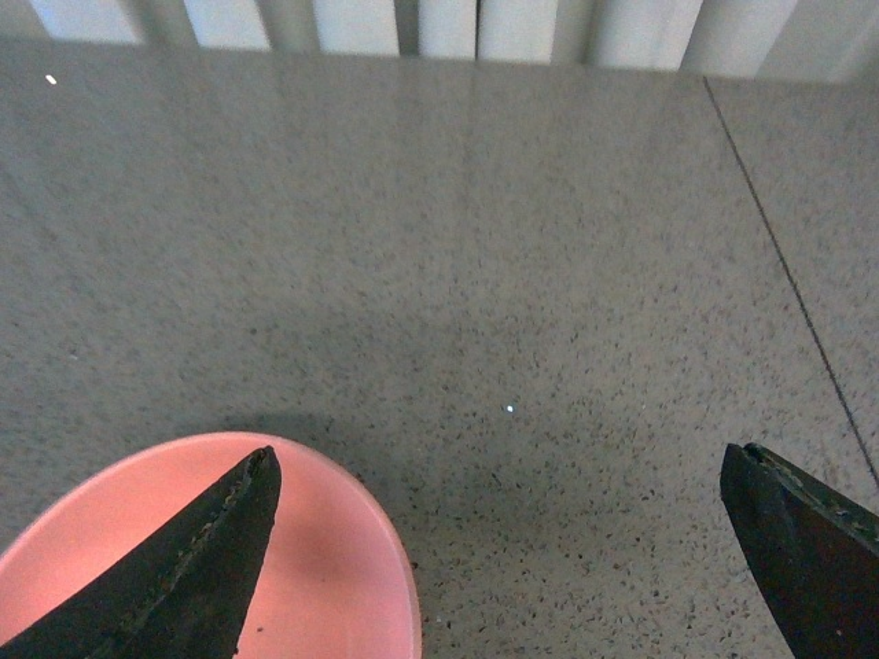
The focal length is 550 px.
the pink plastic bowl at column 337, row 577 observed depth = 220 millimeters
